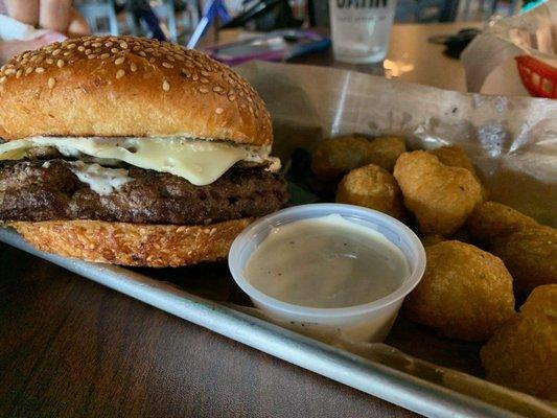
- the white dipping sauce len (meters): 0.059
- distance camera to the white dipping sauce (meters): 0.261
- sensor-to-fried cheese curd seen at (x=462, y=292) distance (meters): 0.246
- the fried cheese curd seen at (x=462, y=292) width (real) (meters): 0.034
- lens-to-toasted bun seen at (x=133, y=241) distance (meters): 0.261
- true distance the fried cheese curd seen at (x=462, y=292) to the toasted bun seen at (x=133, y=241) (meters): 0.119
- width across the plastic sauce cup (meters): 0.064
